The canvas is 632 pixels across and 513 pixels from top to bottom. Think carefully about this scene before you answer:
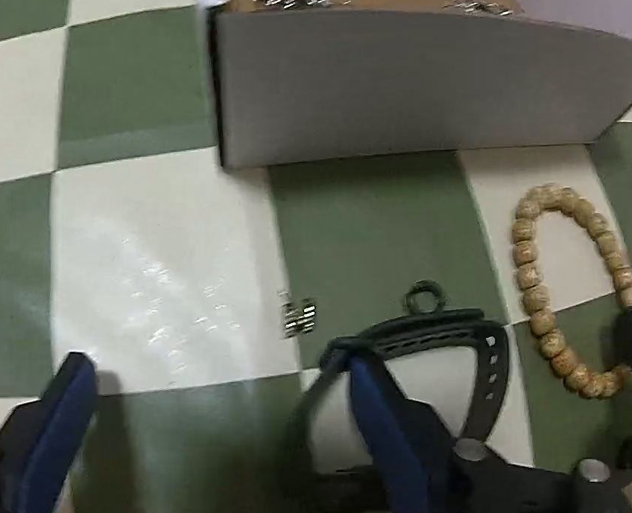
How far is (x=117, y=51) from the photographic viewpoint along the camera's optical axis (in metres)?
0.164

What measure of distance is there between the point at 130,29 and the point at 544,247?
19.4 cm

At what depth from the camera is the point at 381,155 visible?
0.541ft

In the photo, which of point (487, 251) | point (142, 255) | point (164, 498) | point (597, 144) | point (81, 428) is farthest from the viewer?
point (597, 144)

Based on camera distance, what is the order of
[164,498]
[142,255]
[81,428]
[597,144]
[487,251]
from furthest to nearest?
[597,144] → [487,251] → [142,255] → [164,498] → [81,428]

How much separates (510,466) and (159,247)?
0.386 ft

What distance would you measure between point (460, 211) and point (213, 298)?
0.307ft

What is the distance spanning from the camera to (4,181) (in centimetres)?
13.8

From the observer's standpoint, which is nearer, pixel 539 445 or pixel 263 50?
pixel 263 50

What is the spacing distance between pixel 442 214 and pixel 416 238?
1.5cm

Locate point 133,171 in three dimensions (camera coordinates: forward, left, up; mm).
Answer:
(147, 63, 30)

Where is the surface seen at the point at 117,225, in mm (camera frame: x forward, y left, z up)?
(140, 65, 10)

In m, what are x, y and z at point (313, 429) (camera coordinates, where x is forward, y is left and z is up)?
(0.130, -0.001, -0.052)

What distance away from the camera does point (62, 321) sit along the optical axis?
0.416ft

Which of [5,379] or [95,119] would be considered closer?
[5,379]

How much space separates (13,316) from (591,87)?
8.66 inches

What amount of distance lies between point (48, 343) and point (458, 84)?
15.1 cm

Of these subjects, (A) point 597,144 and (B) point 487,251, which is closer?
(B) point 487,251

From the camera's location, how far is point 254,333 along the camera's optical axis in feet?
0.449

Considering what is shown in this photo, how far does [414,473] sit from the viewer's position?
0.080m

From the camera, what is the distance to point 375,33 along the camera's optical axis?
4.00 inches

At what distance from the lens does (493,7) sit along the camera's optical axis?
0.687 feet

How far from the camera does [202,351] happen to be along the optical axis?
5.21 inches
